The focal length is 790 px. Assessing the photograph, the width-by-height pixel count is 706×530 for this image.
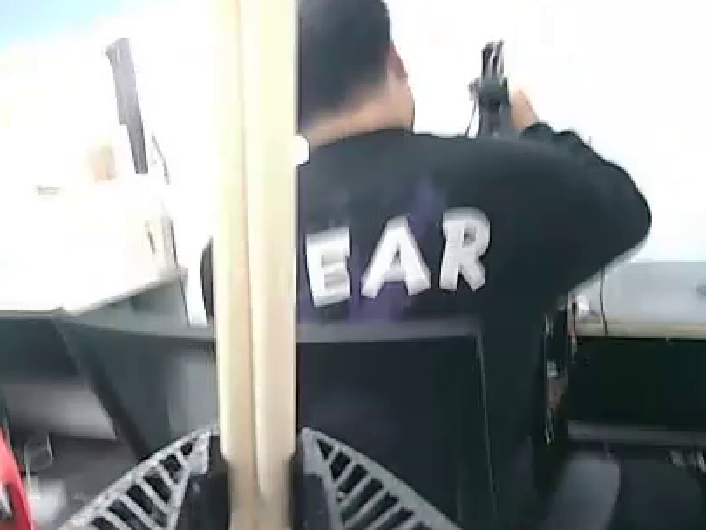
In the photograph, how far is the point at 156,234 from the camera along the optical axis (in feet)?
6.76

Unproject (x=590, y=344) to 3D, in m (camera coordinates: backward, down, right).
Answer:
(-1.362, 0.135, 0.400)

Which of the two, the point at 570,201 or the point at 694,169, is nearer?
the point at 570,201

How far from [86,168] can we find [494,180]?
164.1 centimetres

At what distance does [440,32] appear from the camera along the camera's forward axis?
1636 mm

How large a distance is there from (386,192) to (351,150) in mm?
67

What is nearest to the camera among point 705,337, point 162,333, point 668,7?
point 162,333

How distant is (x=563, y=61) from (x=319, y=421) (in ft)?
3.60

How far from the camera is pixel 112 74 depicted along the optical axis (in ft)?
6.62

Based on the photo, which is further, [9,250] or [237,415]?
[9,250]

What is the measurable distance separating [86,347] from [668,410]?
3.316 ft

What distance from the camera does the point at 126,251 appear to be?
2.11 meters

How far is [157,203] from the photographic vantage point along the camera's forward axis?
6.702 ft

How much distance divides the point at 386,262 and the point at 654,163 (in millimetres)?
958

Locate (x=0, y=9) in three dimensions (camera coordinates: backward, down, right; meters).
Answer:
(-2.111, -0.679, -0.938)

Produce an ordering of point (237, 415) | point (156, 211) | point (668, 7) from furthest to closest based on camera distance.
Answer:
point (156, 211), point (668, 7), point (237, 415)

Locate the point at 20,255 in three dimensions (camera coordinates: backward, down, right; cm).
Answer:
(-219.5, -2.8, -93.9)

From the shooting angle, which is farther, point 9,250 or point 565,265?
point 9,250

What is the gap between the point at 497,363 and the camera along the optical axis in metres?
0.72

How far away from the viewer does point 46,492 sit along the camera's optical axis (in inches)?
76.47

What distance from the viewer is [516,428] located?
0.74m

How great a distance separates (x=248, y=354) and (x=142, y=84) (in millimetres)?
2003

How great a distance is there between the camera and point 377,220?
0.73 m
